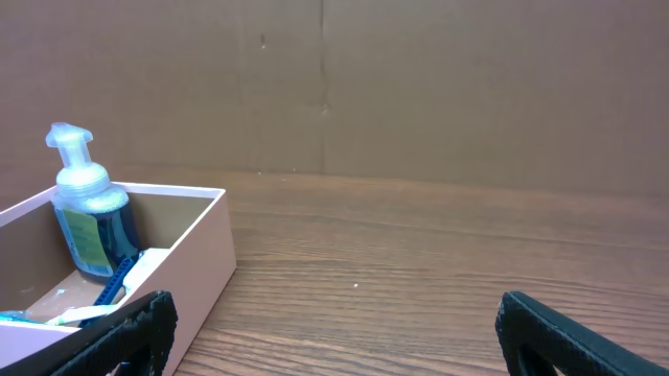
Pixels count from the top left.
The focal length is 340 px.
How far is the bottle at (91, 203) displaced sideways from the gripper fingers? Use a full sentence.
The TCP must translate sideways to align with the bottle at (91, 203), by 9.3in to the left.
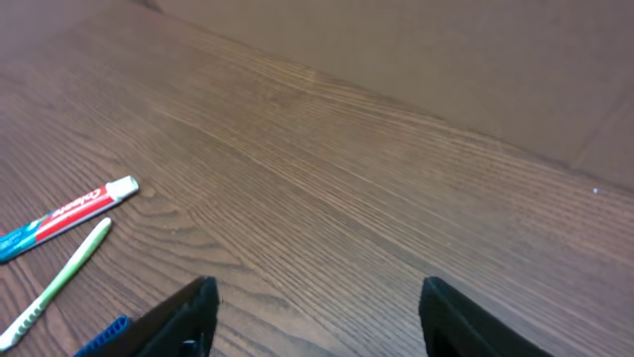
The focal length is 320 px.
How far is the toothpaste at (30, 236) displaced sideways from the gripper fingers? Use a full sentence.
The TCP must translate sideways to align with the toothpaste at (30, 236), by 10.5in to the left.
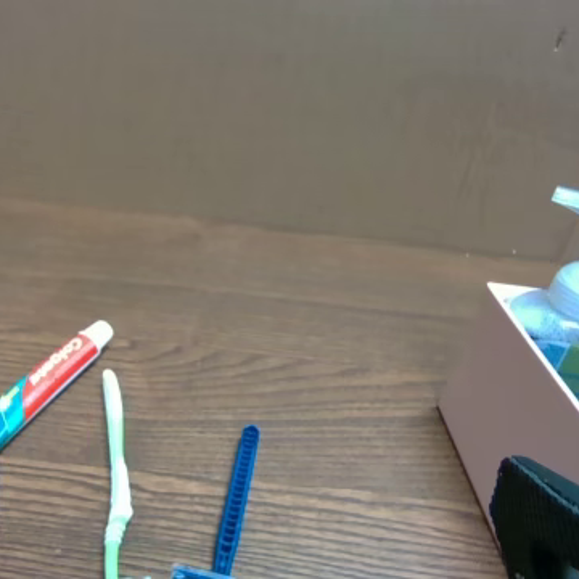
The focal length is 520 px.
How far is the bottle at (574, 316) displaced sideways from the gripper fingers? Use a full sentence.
The TCP must translate sideways to align with the bottle at (574, 316), by 7.2in to the right.
